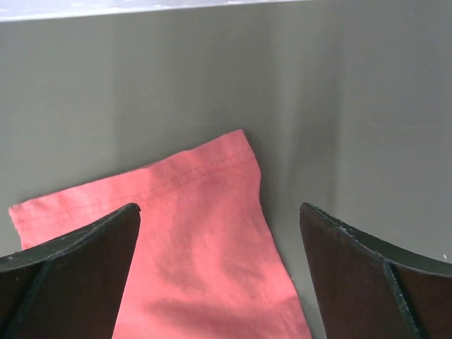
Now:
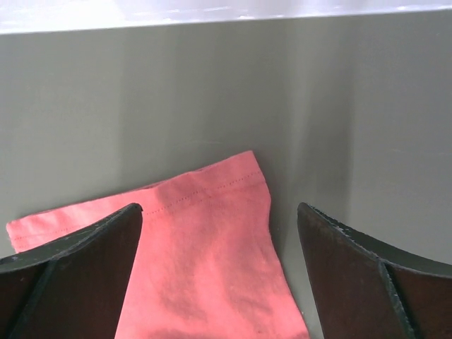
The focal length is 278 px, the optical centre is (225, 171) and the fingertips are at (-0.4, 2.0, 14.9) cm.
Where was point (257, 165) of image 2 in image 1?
[247, 142]
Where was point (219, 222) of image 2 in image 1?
[213, 198]
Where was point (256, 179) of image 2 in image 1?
[247, 156]
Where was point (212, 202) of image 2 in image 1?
[206, 179]
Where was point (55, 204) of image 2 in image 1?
[55, 187]
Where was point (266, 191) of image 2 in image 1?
[256, 167]
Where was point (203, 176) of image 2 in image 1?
[196, 155]
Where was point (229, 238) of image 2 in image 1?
[223, 212]
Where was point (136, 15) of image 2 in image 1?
[127, 2]
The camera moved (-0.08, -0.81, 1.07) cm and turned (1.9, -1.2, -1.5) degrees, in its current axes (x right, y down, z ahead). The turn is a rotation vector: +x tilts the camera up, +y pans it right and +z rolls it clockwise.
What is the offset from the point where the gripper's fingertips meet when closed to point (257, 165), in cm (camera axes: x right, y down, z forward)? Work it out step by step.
In image 1: (247, 142)
Lens distortion: small
With the camera's turn undone = (247, 142) rotated by (-1.9, 1.2, 1.5) degrees = (253, 152)
Parallax in y = 152 - 165 = -13 px
Pixels from centre = 152 - 171 = -19 px
Depth = (focal length * move down - pixels from centre * move ahead) / parallax = (278 * (-0.81) - (-19) * 1.07) / (-13) = (-225.18 - (-20.33)) / (-13) = -204.85 / (-13) = 15.8 cm
Right of the camera = (x - centre x) * depth / focal length = (257 - 225) * 15.8 / 278 = 1.8 cm
Down from the camera = (y - centre y) * depth / focal length = (165 - 171) * 15.8 / 278 = -0.3 cm
From the fingertips = (right, down, depth) - fingertips = (1.8, -0.3, 15.8) - (-0.4, 2.0, 14.9) = (2.2, -2.3, 0.9) cm
Is that point where the fingertips would close? no
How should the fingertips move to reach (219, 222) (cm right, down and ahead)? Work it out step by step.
In image 1: (213, 198)
Lens distortion: small
With the camera's turn undone = (213, 198) rotated by (-1.9, 1.2, 1.5) degrees = (218, 207)
Parallax in y = 207 - 222 = -15 px
Pixels from centre = 207 - 171 = 36 px
Depth = (focal length * move down - pixels from centre * move ahead) / parallax = (278 * (-0.81) - 36 * 1.07) / (-15) = (-225.18 - 38.52) / (-15) = -263.7 / (-15) = 17.6 cm
Right of the camera = (x - centre x) * depth / focal length = (219 - 225) * 17.6 / 278 = -0.4 cm
Down from the camera = (y - centre y) * depth / focal length = (222 - 171) * 17.6 / 278 = 3.2 cm
From the fingertips = (right, down, depth) - fingertips = (-0.4, 3.2, 17.6) - (-0.4, 2.0, 14.9) = (0.0, 1.2, 2.7) cm
Is that point where the fingertips would close? no
